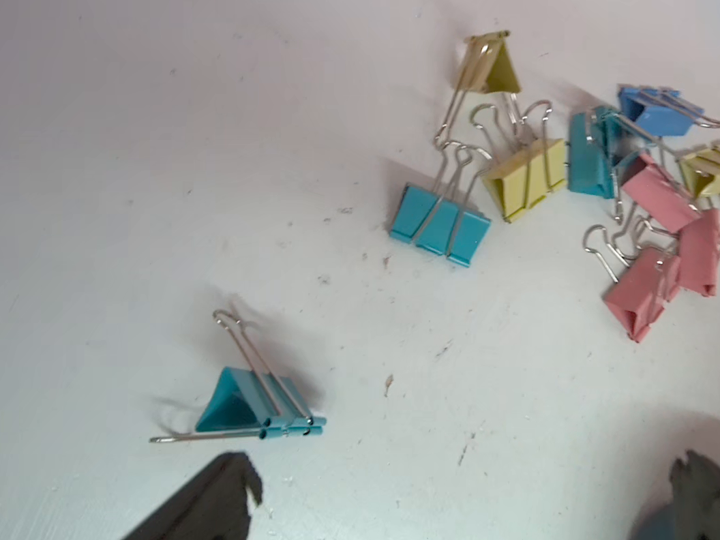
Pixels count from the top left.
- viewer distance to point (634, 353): 0.275 m
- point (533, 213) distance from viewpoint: 0.278 m
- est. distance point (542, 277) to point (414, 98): 0.133 m
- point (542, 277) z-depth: 0.274 m
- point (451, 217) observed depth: 0.252 m
